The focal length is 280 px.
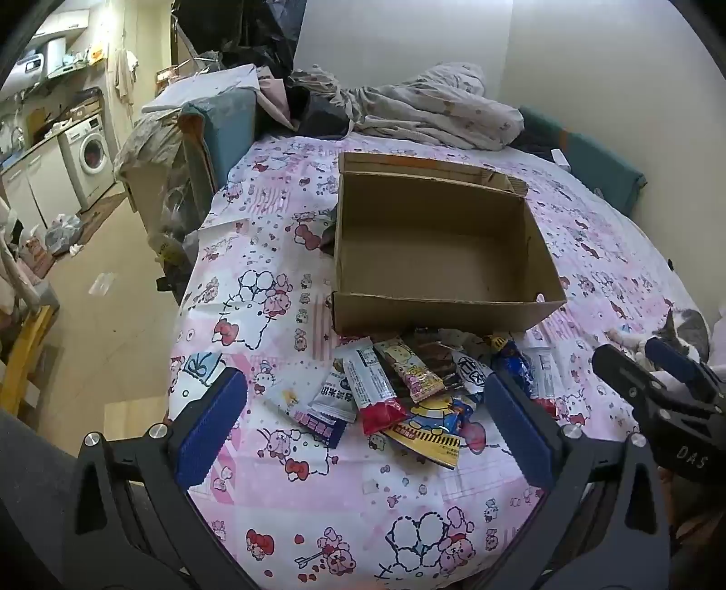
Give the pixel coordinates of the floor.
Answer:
(114,295)

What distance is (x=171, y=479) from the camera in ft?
0.147

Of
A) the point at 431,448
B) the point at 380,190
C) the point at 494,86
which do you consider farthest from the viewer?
the point at 494,86

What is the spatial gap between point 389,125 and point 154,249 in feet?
3.034

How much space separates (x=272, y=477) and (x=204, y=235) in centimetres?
43.5

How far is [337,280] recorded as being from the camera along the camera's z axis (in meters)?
0.265

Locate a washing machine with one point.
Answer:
(89, 154)

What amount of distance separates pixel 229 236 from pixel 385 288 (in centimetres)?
29.7

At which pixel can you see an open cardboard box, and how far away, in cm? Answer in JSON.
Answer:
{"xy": [445, 313], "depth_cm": 28.8}

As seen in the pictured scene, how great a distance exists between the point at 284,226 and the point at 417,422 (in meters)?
0.373

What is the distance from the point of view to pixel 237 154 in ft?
2.071

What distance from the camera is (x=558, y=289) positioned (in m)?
0.294

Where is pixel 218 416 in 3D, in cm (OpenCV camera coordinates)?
(-5.1, 4.4, 8.1)

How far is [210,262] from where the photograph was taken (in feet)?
1.376

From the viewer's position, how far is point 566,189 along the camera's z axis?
0.800m

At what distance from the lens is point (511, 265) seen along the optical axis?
404 mm

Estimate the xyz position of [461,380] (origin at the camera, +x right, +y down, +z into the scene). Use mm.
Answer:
(99, 92, 266)

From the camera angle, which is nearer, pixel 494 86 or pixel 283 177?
pixel 283 177

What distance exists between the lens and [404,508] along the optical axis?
19.1cm
